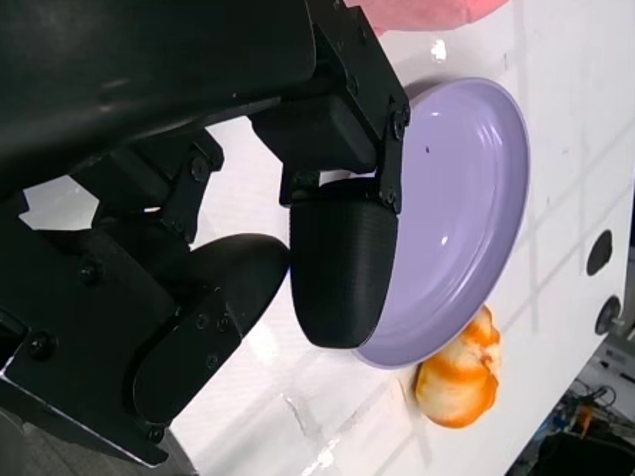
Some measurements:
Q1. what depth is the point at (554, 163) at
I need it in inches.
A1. The camera is 20.0 in from the point at (554, 163).

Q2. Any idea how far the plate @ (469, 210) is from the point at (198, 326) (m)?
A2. Approximately 0.356 m.

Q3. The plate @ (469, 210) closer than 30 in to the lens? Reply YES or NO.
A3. YES

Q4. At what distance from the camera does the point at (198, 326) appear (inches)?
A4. Close to 4.1 in.

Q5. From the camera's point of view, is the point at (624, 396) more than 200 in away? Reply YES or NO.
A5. NO

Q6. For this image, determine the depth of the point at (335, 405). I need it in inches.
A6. 16.1 in.

